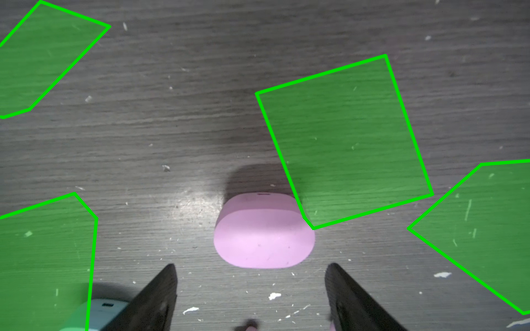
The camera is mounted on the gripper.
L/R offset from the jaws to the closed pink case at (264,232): 4 mm right
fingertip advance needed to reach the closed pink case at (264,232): 15 mm
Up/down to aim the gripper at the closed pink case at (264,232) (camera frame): up
